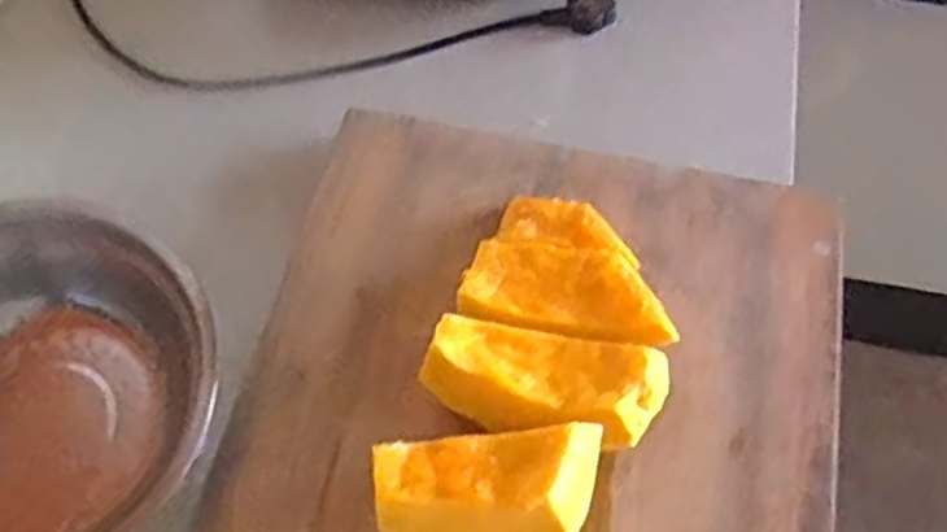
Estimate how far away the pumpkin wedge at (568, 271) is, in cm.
53.1
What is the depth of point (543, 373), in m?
0.470
